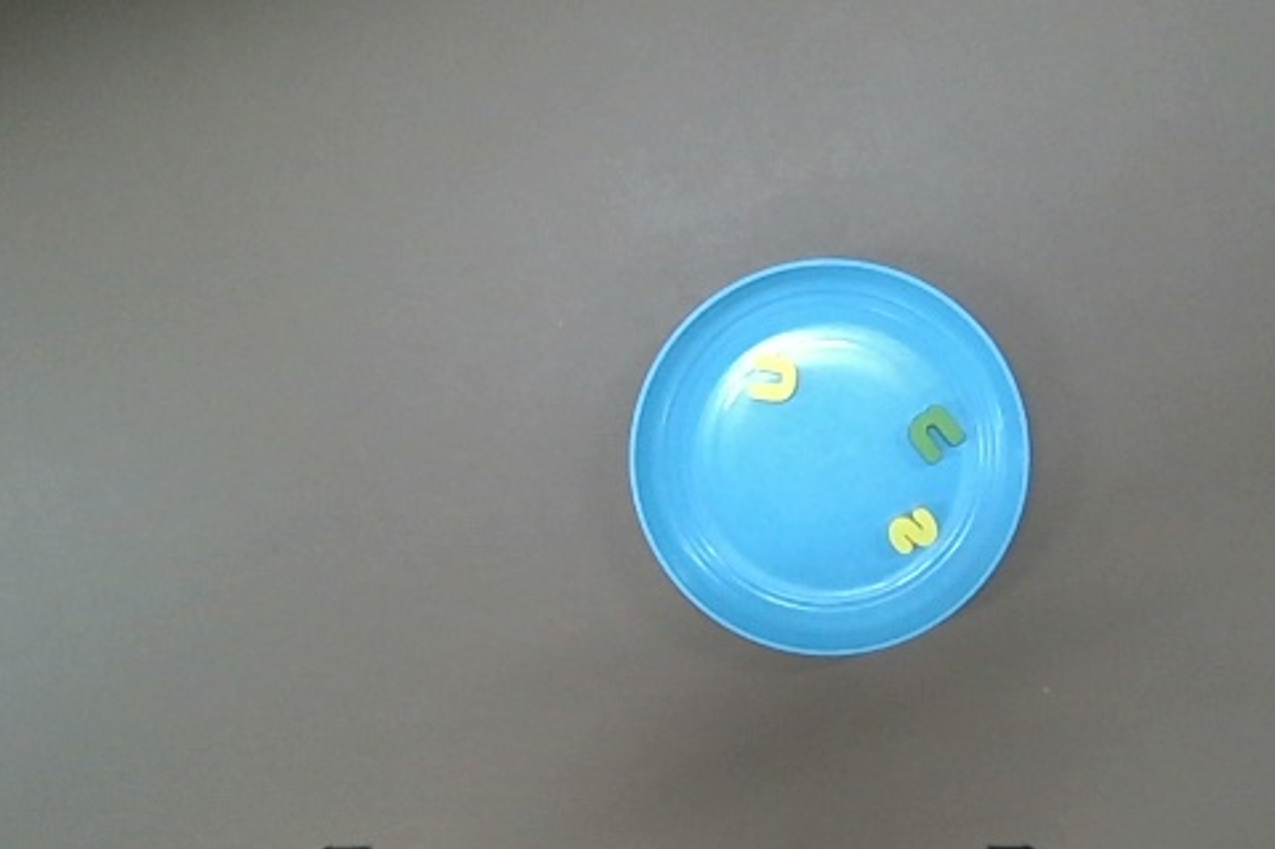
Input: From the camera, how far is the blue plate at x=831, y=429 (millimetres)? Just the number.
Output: 530
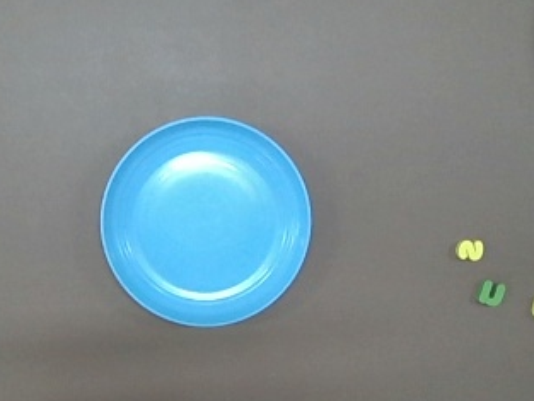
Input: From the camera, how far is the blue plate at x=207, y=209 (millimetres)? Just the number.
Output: 641
